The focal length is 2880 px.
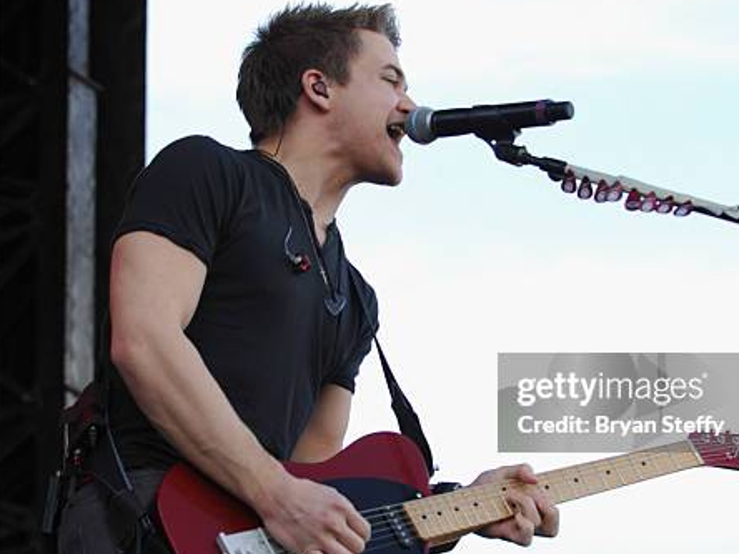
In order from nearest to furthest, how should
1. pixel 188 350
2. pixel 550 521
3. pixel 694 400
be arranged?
pixel 188 350, pixel 550 521, pixel 694 400

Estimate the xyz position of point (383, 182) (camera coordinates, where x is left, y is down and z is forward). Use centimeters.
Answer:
(-3, -21, 626)

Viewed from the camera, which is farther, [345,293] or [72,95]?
[72,95]

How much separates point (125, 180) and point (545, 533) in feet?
14.4

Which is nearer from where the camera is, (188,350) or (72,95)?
(188,350)

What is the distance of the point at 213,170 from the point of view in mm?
5549

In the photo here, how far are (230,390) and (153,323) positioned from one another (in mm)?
344

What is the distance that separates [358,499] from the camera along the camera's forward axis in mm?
5529

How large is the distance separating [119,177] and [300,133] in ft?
13.3

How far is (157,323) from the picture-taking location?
5.16 meters

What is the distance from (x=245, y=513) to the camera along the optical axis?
523 centimetres

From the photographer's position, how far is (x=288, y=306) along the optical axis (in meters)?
5.58

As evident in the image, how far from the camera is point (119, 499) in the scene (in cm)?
518

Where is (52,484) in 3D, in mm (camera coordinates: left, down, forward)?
(610, 400, 5536)

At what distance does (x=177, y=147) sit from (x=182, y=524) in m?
0.85

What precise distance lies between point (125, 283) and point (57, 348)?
16.4 feet

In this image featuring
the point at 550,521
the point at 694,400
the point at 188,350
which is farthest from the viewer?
the point at 694,400

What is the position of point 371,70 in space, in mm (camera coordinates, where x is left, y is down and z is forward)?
(-6, -460, 6405)

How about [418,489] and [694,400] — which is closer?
[418,489]

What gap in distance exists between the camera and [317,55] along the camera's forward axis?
646 cm

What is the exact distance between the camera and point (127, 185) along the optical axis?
10214 millimetres

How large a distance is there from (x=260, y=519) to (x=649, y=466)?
1558 mm

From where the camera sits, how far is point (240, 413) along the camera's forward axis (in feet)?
17.9
